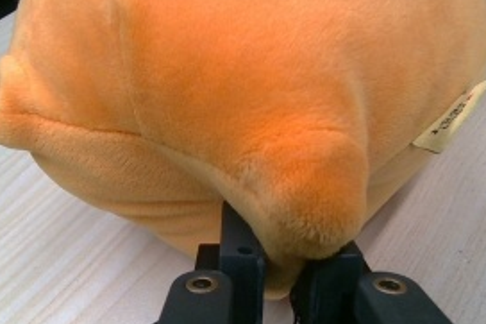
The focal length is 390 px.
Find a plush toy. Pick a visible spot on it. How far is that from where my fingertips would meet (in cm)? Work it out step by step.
Where the fingertips would meet: at (276, 228), depth ≈ 11.2 cm
Plush toy: at (268, 101), depth ≈ 8.1 cm
Forward = object depth − fingertip depth = 8.1 − 11.2 = -3.1 cm
Right of the fingertips ≈ -0.5 cm
Down from the fingertips ≈ -2.8 cm
Distance = √(forward² + right² + down²) = √((-3.1)² + (-0.5)² + (-2.8)²) = 4.2 cm
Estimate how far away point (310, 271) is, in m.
0.080
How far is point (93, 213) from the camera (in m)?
0.169
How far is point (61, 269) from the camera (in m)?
0.153
